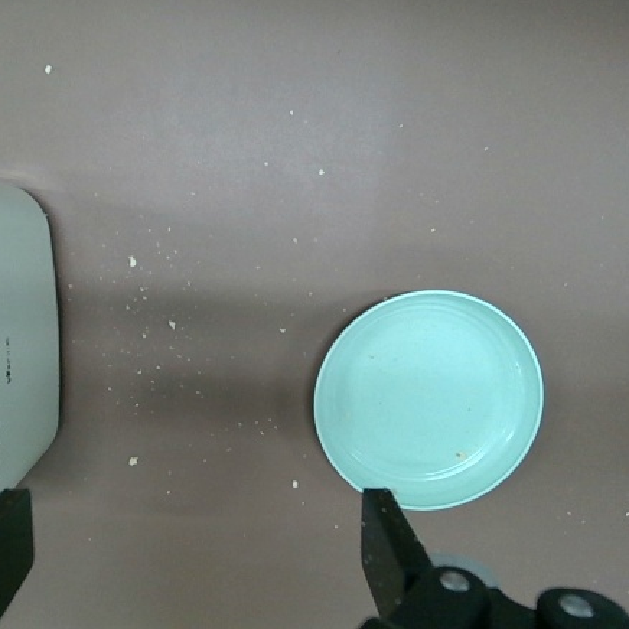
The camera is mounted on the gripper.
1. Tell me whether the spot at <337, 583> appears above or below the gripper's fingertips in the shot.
Below.
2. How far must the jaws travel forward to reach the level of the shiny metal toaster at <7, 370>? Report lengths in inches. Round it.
Roughly 8in.
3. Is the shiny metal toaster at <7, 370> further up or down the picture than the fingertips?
Up.
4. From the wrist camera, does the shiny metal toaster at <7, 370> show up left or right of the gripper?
Left.
